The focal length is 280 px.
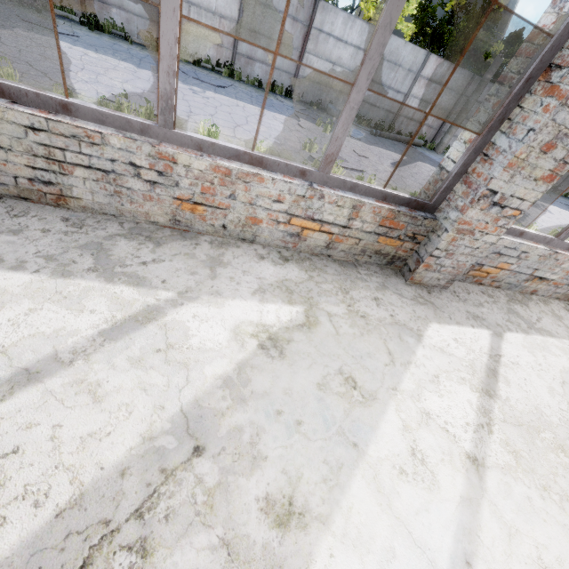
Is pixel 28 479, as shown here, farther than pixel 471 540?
No

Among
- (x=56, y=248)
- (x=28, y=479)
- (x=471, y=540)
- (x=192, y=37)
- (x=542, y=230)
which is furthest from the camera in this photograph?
(x=192, y=37)

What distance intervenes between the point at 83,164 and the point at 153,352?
1521 mm

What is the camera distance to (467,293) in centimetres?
346

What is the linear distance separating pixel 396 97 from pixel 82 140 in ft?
58.1

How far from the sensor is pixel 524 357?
290 centimetres

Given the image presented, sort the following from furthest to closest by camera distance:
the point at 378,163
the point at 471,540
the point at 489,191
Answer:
1. the point at 378,163
2. the point at 489,191
3. the point at 471,540

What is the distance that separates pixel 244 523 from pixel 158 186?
228cm

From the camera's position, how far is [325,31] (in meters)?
13.0

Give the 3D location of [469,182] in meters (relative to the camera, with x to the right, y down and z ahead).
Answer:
(1.69, -0.93, 2.60)

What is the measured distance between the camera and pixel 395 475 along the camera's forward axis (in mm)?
1667

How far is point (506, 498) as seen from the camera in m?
1.78

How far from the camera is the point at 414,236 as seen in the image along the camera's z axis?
9.79ft

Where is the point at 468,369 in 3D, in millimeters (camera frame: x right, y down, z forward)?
(1631, 751, 2516)

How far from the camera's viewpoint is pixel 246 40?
508 inches

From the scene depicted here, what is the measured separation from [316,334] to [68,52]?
39.2 ft

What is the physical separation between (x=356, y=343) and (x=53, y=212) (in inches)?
104

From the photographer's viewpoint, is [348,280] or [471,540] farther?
[348,280]

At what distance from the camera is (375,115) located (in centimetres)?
1577

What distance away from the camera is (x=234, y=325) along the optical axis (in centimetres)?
205

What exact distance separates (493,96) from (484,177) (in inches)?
28.5

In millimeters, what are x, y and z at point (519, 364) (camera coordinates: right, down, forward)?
(2310, 790, 2795)

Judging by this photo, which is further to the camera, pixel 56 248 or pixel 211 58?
pixel 211 58
